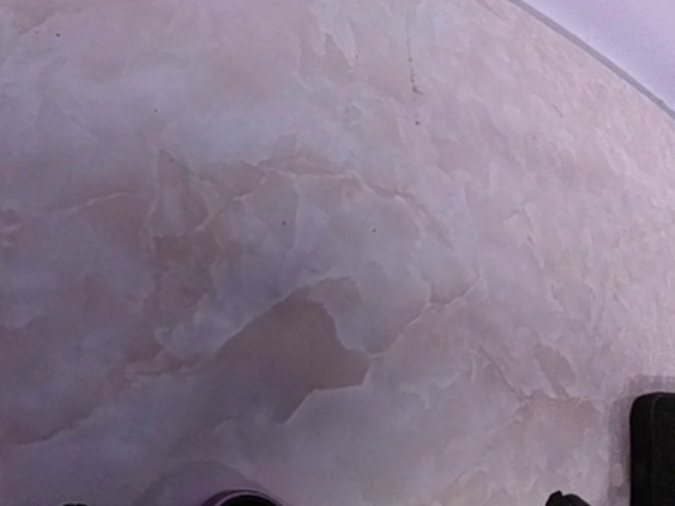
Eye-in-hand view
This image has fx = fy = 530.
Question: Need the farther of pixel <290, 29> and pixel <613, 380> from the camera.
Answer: pixel <613, 380>

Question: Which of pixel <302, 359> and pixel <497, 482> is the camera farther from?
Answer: pixel <497, 482>

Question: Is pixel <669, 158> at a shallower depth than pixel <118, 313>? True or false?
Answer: False

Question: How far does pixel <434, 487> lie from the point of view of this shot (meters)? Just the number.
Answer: 0.144

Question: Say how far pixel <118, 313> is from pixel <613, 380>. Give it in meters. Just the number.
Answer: 0.207

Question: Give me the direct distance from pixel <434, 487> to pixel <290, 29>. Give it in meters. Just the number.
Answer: 0.152

